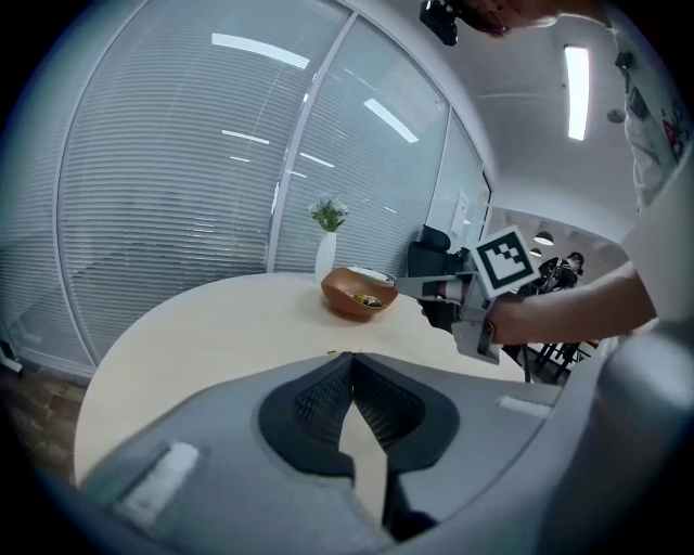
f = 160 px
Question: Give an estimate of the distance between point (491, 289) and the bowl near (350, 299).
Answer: 11.3 inches

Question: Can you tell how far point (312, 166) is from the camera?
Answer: 25.1 inches

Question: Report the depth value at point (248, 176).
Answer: 20.6 inches

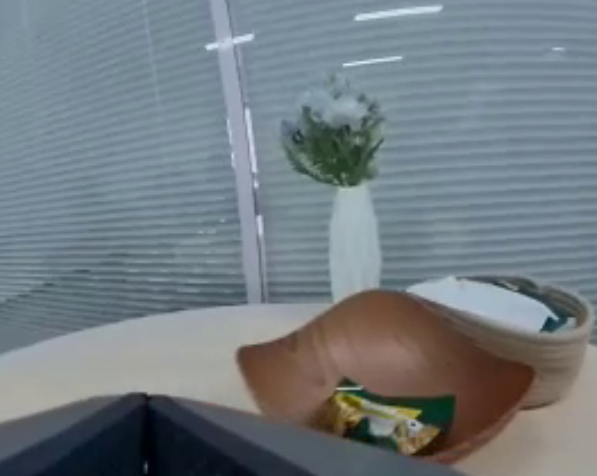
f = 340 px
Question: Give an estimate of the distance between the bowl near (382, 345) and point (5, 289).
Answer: 40.9 inches

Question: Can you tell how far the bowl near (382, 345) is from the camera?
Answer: 15.5 inches

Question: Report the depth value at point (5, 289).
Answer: 30.6 inches

